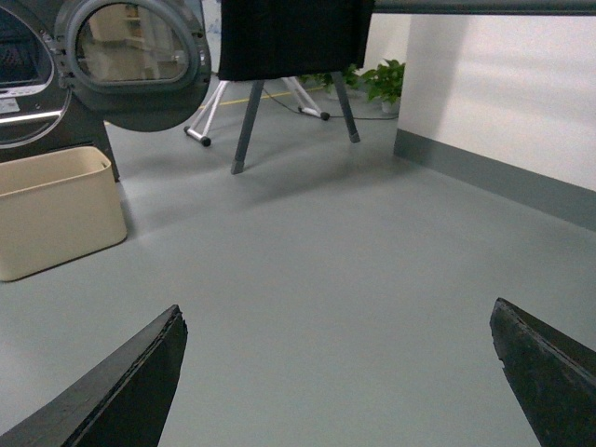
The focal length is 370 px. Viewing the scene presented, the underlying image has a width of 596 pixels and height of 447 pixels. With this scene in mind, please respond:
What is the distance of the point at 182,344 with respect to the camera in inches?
3.92

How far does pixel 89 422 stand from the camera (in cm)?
6.2

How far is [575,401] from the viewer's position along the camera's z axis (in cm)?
7.2

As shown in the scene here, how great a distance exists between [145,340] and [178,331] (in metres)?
0.013

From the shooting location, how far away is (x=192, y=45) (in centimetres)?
104.7

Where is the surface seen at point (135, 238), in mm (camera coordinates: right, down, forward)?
(-485, 33, 1099)

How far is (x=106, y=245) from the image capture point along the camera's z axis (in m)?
1.075

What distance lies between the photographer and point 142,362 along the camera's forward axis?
0.253 ft

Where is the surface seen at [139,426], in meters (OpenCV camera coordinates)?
(-0.033, 0.042, 0.077)

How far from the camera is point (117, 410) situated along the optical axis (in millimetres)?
69

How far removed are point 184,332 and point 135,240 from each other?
109.1 cm

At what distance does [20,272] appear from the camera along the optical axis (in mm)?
956

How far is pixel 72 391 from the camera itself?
0.067m

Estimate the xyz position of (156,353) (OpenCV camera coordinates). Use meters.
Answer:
(-0.031, 0.028, 0.082)
